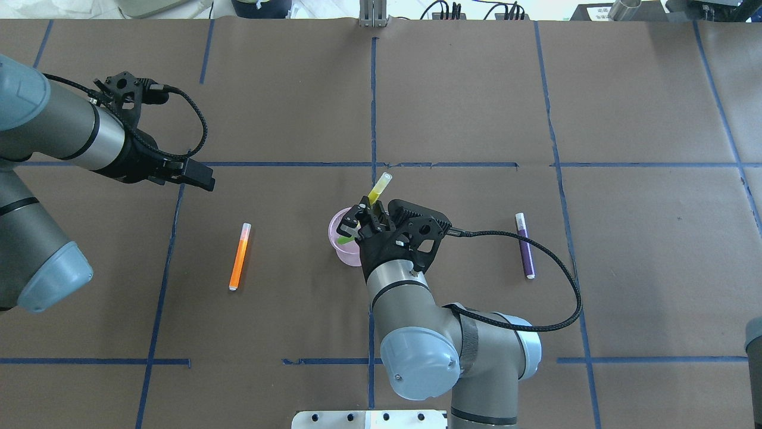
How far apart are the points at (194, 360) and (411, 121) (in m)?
0.648
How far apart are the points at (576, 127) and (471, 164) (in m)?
0.261
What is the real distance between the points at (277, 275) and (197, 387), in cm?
23.6
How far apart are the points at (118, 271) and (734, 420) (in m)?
1.160
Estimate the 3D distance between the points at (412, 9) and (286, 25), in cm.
38.2
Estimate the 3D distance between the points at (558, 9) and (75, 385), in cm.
144.9
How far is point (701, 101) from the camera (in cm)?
96.9
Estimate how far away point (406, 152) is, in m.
0.909
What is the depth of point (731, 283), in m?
0.820
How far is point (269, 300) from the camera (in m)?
0.792
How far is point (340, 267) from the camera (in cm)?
81.9
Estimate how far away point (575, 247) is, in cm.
83.2
